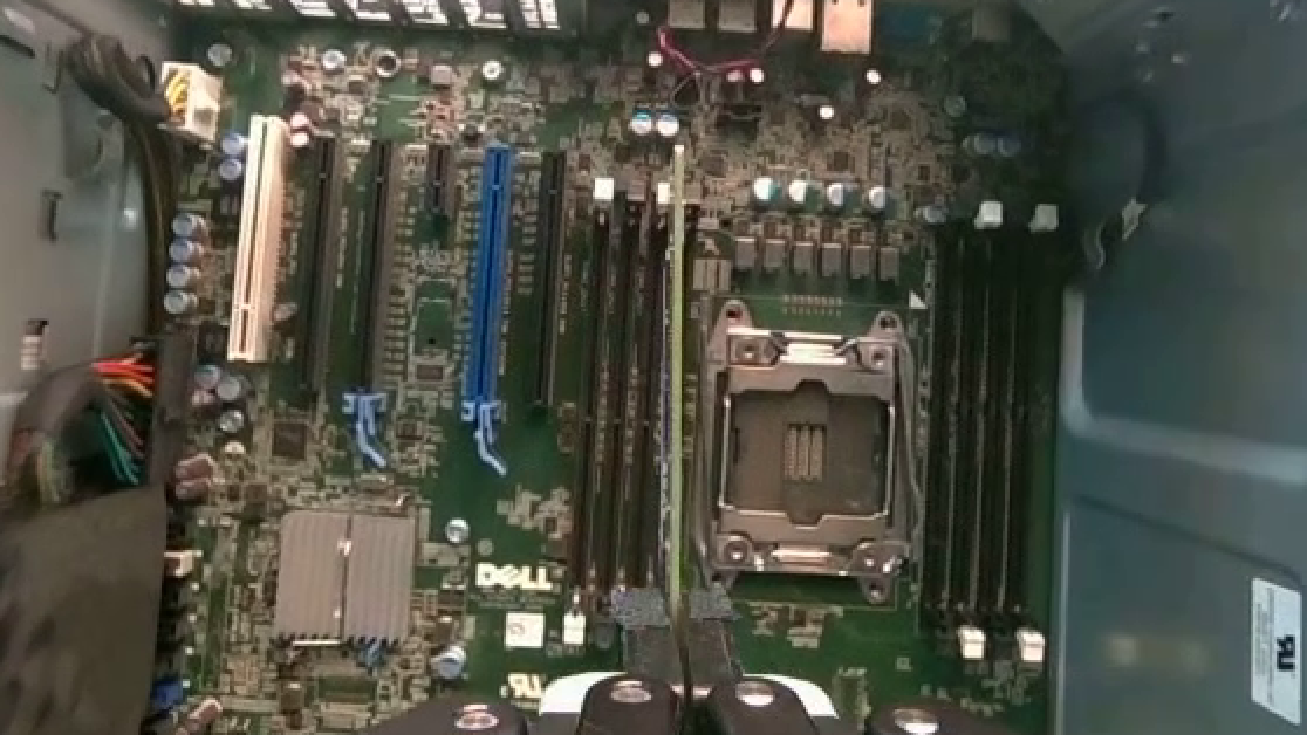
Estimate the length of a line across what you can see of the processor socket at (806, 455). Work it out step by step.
Physical size ~ 8.4 cm
Opposite edges: (800, 575), (813, 334)
Size in the image = sqrt((813 - 800)**2 + (575 - 334)**2) = 241 px
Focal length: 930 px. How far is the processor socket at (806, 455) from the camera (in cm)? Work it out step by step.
Depth = focal length * physical size / size in the image = 930 * 8.4 / 241 = 32.4 cm
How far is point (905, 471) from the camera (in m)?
0.329
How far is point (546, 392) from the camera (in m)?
0.323
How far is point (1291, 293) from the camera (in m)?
0.220
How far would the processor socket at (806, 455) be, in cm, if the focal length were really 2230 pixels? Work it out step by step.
Depth = focal length * physical size / size in the image = 2230 * 8.4 / 241 = 77.7 cm
